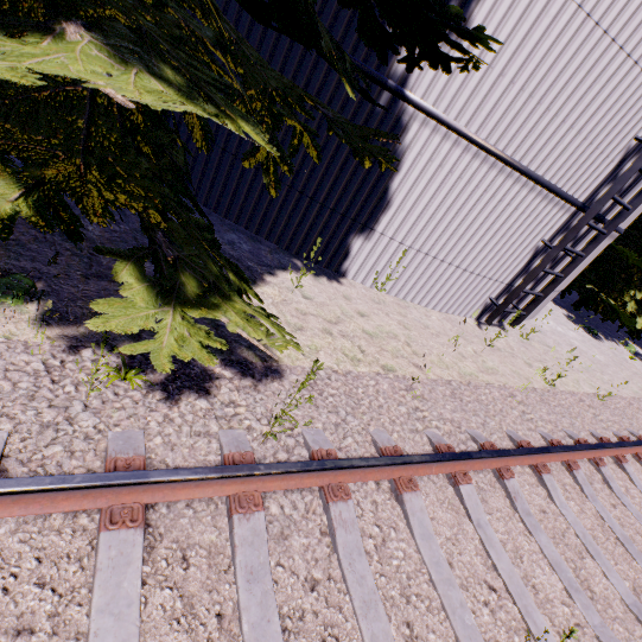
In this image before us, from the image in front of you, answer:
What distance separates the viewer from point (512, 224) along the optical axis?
6.36 m

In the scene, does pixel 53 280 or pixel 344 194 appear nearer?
pixel 53 280

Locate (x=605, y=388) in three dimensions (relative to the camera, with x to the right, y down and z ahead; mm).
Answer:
(6555, 1540, 8693)

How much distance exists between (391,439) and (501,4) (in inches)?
204

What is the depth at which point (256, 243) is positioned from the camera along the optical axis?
600cm

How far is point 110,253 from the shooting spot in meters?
2.72

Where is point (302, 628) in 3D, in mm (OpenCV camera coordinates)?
(-115, 1879, 2391)

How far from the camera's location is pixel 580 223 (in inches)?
249

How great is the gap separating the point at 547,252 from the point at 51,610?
821 centimetres

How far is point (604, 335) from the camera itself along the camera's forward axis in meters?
12.6

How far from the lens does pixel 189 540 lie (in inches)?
96.4

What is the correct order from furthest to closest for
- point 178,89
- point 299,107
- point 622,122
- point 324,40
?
1. point 622,122
2. point 299,107
3. point 324,40
4. point 178,89

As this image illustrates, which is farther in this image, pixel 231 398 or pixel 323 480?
pixel 231 398

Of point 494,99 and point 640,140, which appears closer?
point 494,99

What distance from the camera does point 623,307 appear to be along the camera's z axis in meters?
12.2

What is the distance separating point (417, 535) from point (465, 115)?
5.11 metres

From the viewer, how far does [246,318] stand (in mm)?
3178

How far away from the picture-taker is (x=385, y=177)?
5570 millimetres

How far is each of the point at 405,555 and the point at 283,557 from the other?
1060mm

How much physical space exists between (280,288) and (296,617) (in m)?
3.75

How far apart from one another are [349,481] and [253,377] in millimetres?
1336

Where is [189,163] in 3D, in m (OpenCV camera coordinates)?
(-2.03, -2.44, 5.81)

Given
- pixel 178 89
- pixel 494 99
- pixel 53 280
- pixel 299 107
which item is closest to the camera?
pixel 178 89
